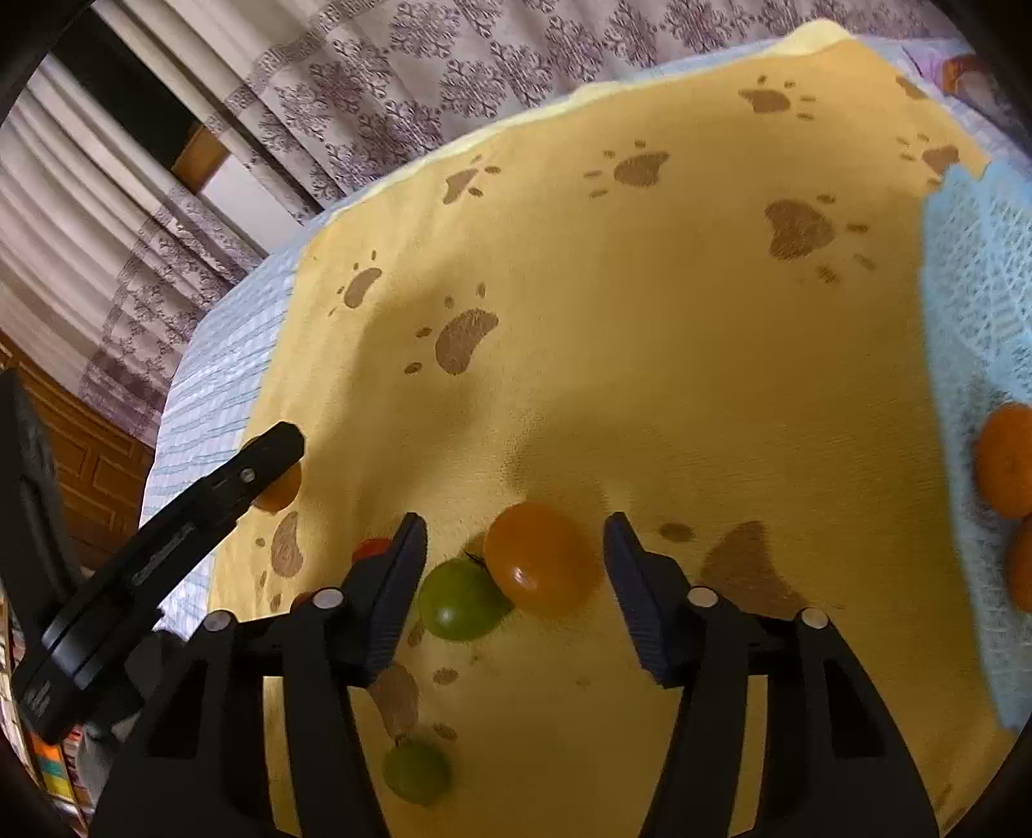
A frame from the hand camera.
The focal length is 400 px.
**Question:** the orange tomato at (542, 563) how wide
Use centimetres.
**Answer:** About 3.3 centimetres across.

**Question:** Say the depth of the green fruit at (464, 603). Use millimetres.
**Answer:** It's 130 millimetres away.

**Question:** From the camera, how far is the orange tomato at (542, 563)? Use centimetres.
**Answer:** Maybe 12.0 centimetres.

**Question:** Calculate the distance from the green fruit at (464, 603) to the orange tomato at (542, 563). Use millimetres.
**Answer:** Straight line: 34 millimetres.

